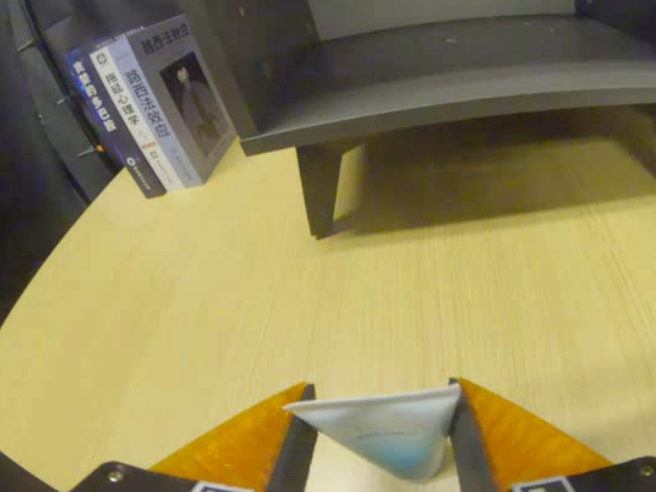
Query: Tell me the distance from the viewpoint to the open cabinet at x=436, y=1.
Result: 41.6 cm
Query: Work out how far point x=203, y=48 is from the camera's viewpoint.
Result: 23.5 cm
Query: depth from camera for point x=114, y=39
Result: 38.8 cm
